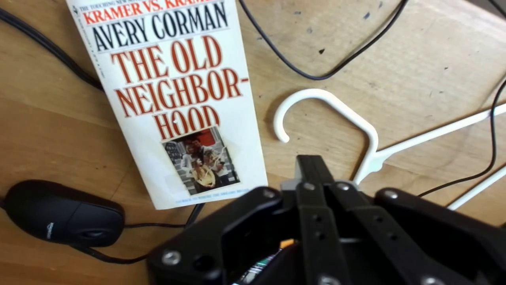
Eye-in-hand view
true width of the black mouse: 5.2 cm
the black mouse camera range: 26.3 cm
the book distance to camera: 21.9 cm
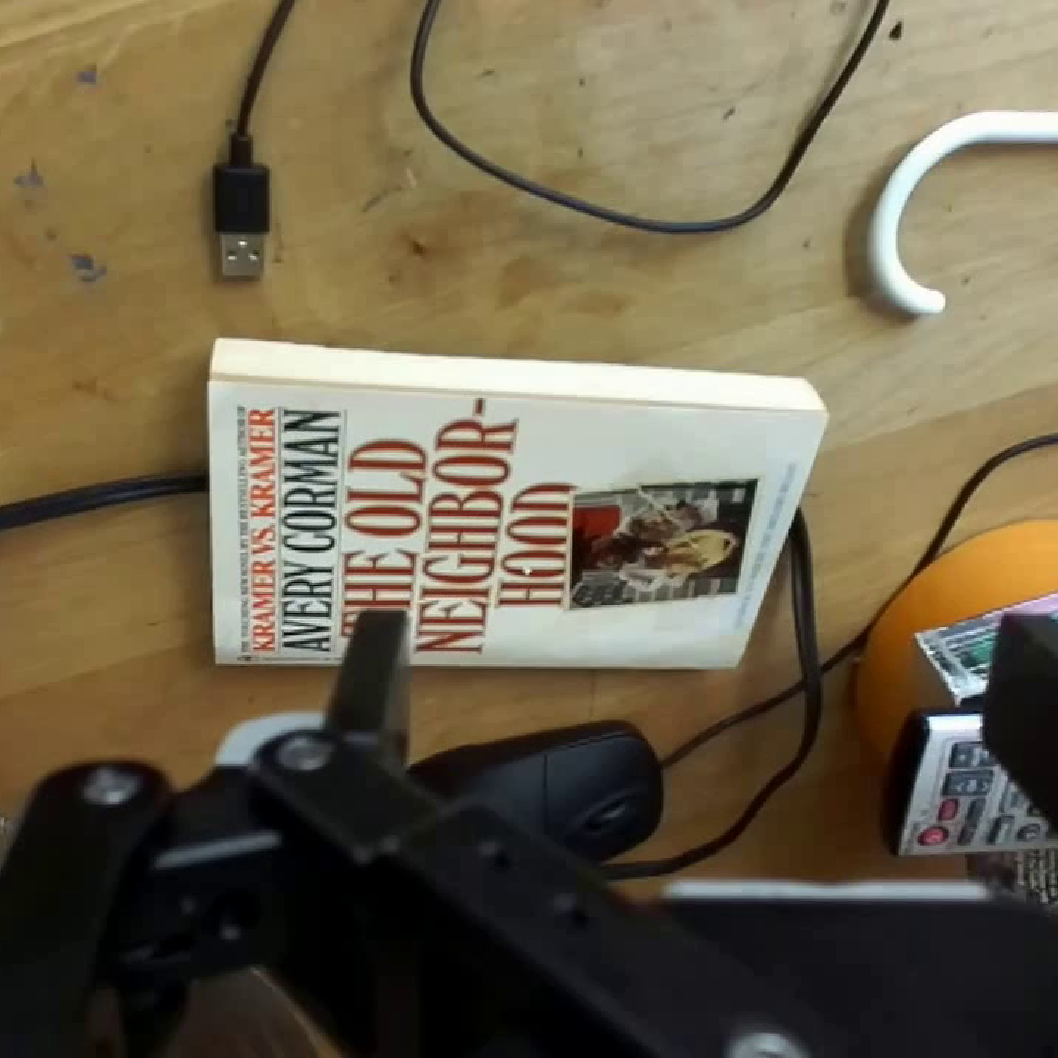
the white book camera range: 31.7 cm
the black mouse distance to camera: 38.0 cm
